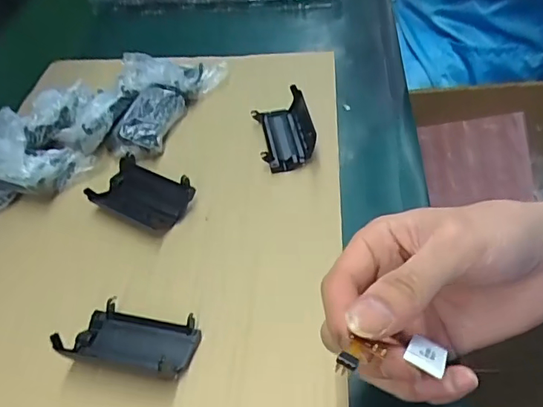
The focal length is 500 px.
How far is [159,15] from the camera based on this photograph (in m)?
0.634

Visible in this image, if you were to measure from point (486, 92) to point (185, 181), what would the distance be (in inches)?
19.87

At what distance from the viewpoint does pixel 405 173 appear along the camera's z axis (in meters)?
0.431

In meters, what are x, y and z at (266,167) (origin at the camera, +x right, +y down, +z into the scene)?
(-0.004, -0.029, 0.410)

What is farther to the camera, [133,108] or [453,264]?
[133,108]

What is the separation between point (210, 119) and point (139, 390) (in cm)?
25.0

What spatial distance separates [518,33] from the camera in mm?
809

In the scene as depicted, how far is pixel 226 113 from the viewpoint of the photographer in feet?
1.537

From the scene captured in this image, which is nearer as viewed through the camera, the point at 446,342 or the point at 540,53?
the point at 446,342

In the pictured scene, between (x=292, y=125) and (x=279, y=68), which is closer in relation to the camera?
(x=292, y=125)

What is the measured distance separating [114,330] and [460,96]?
57.9cm

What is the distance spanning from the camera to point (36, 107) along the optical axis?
459 mm

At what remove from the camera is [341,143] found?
17.15 inches

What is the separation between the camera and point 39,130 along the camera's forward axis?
1.414 ft

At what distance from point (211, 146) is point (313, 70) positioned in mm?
161

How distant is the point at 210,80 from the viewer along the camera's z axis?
490 mm

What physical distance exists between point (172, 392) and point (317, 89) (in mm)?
331

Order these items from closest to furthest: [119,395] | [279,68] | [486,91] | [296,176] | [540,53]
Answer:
[119,395] → [296,176] → [279,68] → [486,91] → [540,53]

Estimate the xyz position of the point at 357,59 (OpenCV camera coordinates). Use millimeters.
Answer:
(91, -151, 527)

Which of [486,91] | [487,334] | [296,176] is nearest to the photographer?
[487,334]

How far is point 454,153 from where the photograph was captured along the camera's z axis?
2.326ft

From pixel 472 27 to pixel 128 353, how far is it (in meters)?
0.784

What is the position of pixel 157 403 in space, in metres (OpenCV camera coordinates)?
(-0.062, 0.110, 0.283)
